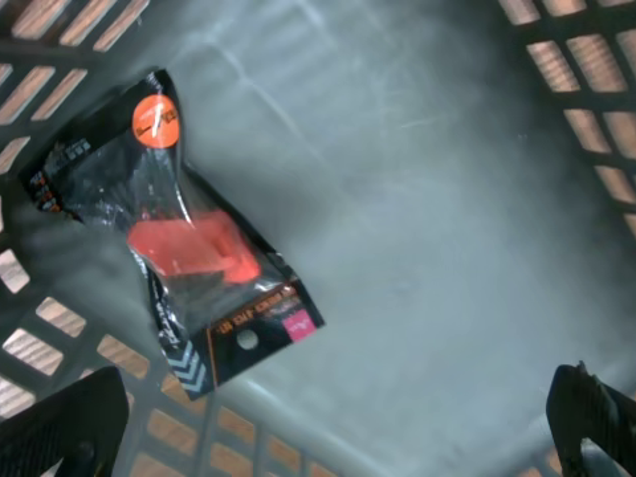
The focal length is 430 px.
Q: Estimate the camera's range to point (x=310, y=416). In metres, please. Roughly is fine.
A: The depth is 0.27 metres.
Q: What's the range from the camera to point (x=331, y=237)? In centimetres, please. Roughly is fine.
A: I'd estimate 22 centimetres.
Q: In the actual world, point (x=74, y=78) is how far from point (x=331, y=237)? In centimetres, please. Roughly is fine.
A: Looks like 13 centimetres.
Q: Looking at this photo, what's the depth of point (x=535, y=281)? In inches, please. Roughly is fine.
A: 10 inches from the camera.
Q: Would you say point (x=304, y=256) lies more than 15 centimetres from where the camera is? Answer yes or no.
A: Yes.
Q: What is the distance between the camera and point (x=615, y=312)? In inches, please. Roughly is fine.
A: 11 inches.
